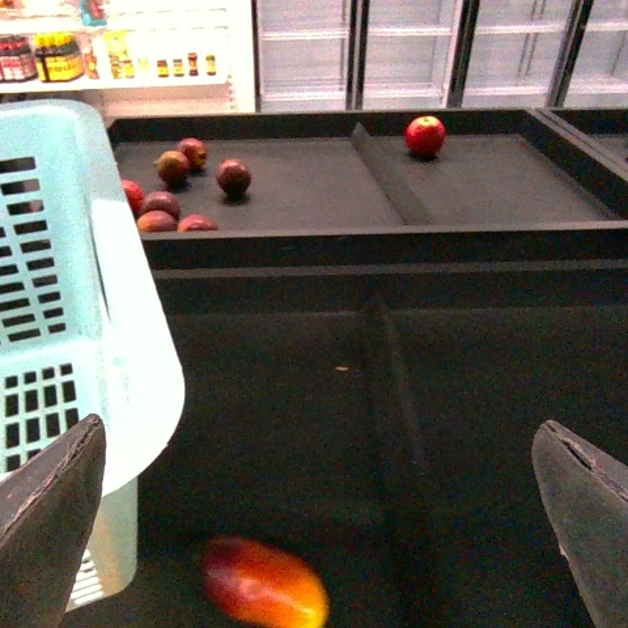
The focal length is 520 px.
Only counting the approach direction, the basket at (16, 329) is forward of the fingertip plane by twenty-seven centimetres.
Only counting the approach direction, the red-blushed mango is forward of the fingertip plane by eighteen centimetres.
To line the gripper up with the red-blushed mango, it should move two centimetres to the left and thirty-three centimetres down.
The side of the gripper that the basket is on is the left.
